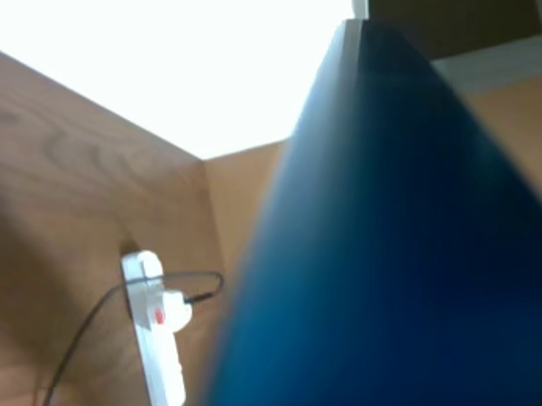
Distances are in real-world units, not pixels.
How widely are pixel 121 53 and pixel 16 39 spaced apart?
4.18 inches

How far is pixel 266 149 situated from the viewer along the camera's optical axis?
1110 mm

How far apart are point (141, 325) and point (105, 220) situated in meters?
0.14

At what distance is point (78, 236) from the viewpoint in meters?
0.61

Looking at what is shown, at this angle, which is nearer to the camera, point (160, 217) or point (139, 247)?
point (139, 247)

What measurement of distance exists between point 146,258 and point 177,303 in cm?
7.5

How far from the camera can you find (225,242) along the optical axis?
1111 millimetres

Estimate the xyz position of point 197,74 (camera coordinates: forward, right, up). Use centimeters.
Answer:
(71.0, -9.4, 17.2)

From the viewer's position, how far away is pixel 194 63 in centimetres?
67.6

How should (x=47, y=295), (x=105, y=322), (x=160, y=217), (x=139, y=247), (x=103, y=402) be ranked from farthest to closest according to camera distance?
(x=160, y=217)
(x=139, y=247)
(x=105, y=322)
(x=103, y=402)
(x=47, y=295)

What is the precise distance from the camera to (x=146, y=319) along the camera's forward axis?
0.66 metres

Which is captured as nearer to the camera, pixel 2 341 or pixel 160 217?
pixel 2 341

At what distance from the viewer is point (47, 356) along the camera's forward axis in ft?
1.66

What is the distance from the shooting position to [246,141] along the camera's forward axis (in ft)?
3.58

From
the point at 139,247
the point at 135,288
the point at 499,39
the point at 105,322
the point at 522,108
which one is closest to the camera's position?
the point at 105,322

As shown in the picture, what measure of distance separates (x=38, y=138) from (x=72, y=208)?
8.3 centimetres

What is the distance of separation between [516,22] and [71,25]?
87.6 cm

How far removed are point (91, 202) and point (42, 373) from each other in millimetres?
225

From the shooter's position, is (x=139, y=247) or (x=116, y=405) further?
(x=139, y=247)

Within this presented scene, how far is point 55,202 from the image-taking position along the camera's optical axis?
0.58 meters

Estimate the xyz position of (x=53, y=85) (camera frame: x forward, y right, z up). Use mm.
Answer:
(642, -247, 136)

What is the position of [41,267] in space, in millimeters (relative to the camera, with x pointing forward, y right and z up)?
(532, -218, -64)

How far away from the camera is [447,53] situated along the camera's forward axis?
1.06m
